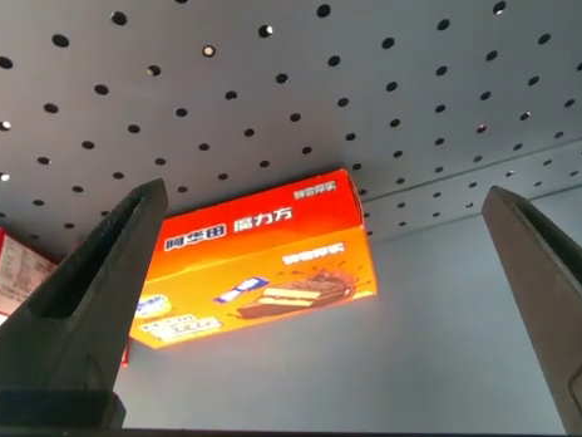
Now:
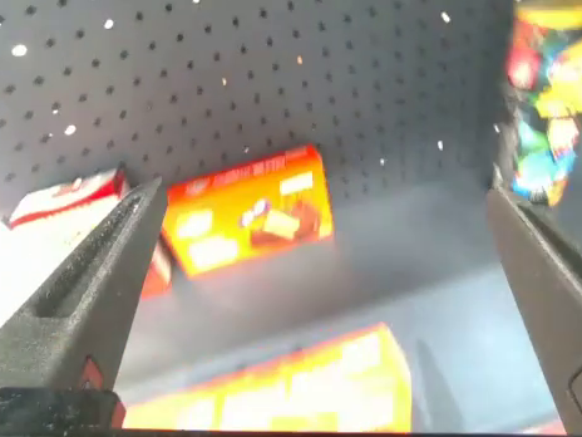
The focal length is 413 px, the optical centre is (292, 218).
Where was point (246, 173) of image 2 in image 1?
[222, 227]
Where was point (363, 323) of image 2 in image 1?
out of view
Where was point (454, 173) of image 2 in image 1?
out of view
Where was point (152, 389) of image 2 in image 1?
out of view
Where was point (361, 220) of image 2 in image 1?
[425, 268]
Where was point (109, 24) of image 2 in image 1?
out of view
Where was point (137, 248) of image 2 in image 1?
on the gripper
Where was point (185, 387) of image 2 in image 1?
out of view
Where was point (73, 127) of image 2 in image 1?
out of view
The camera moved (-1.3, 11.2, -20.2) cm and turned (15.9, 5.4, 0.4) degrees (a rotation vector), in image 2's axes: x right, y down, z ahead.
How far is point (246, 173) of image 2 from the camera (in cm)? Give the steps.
In image 1: (222, 227)
Lens distortion: small
Corrected for the turn = (222, 227) rotated by (-15.9, -5.4, -0.4) degrees = (177, 348)
Disparity in y = 348 - 173 = 175 px
Pixels from centre = 348 - 218 = 130 px
Depth = (focal length · move down - pixels from centre · move ahead) / disparity = (413 · 11.2 - 130 · (-20.2)) / 175 = (4625.6 - (-2626)) / 175 = 7251.6 / 175 = 41.4 cm
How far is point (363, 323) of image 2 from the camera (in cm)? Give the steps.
In image 1: out of view, so can't triangulate
Estimated depth ≈ 37.7 cm
